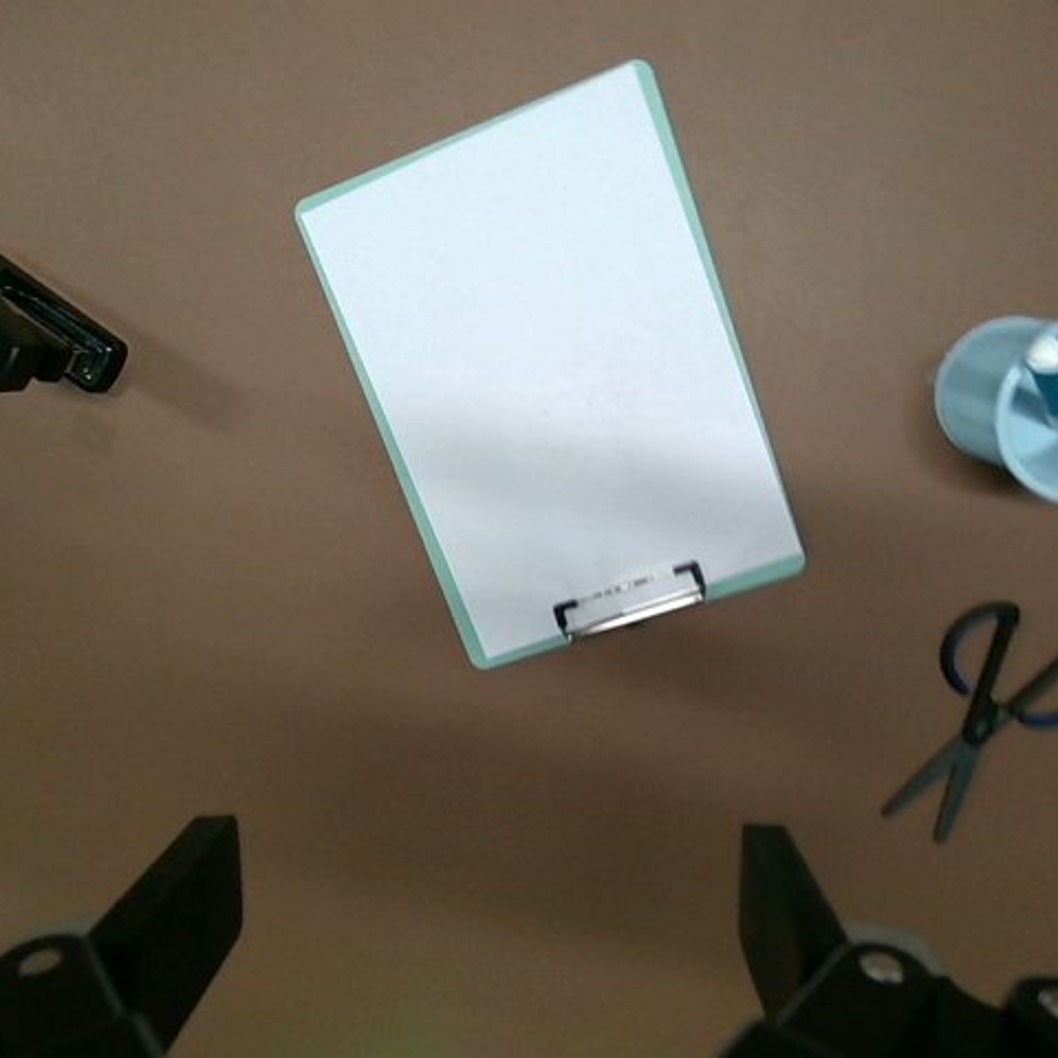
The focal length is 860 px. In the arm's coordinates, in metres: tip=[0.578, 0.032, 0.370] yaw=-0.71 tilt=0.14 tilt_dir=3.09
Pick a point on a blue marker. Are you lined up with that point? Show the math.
Blue marker: at (1045, 358)
Spot straight below the gripper: (596, 509)
Error right in the picture ≈ 0.207 m
Error up in the picture ≈ 0.089 m
Picture right, in the arm's axes = (cos(yaw), sin(yaw)) = (cos(-0.71), sin(-0.71)) = (0.758, -0.652)
Picture up, in the arm's axes = (-sin(yaw), cos(yaw)) = (0.652, 0.758)
Move = error right × picture right + error up × picture up = 0.207 × (0.758, -0.652) + 0.089 × (0.652, 0.758) = (0.215, -0.068) m
Target = tip + move = (0.578, 0.032) + (0.215, -0.068) = (0.793, -0.036) m
Distance to move = √(0.215² + (-0.068)²) = 0.225 m
Lined up (within 0.02 m)? 0.225 ≥ 0.02, so no
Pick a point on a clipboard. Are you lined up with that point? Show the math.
Clipboard: at (516, 274)
Spot straight below the gripper: (596, 509)
Error right in the picture ≈ -0.045 m
Error up in the picture ≈ 0.140 m
Picture right, in the arm's axes = (cos(yaw), sin(yaw)) = (cos(-0.71), sin(-0.71)) = (0.758, -0.652)
Picture up, in the arm's axes = (-sin(yaw), cos(yaw)) = (0.652, 0.758)
Move = error right × picture right + error up × picture up = -0.045 × (0.758, -0.652) + 0.140 × (0.652, 0.758) = (0.057, 0.135) m
Target = tip + move = (0.578, 0.032) + (0.057, 0.135) = (0.635, 0.167) m
Distance to move = √(0.057² + 0.135²) = 0.147 m
Lined up (within 0.02 m)? 0.147 ≥ 0.02, so no
